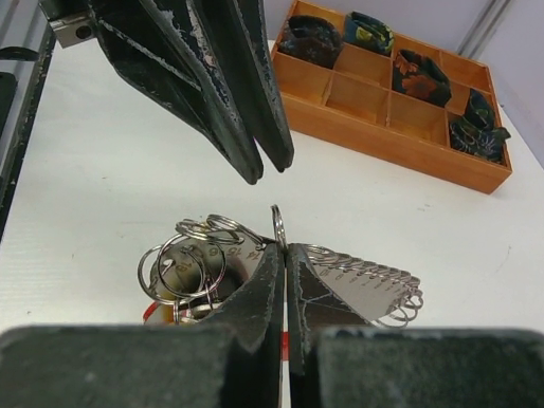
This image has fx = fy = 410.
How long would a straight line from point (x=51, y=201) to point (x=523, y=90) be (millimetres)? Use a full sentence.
The Euclidean distance from point (x=51, y=201) to point (x=523, y=90) measures 725 mm.
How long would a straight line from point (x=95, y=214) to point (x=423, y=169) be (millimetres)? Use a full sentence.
The Euclidean distance from point (x=95, y=214) to point (x=423, y=169) measures 400 mm.
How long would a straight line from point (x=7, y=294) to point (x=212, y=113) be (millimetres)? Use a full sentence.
The Euclidean distance from point (x=7, y=294) to point (x=212, y=113) measures 301 mm.
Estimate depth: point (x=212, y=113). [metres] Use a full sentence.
In camera coordinates, point (x=212, y=113) has a depth of 0.145 m.
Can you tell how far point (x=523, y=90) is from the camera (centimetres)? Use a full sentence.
In camera coordinates, point (x=523, y=90) has a depth of 68.2 cm.
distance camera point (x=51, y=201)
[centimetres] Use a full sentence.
Point (x=51, y=201) appears at a camera distance of 40.8 cm.
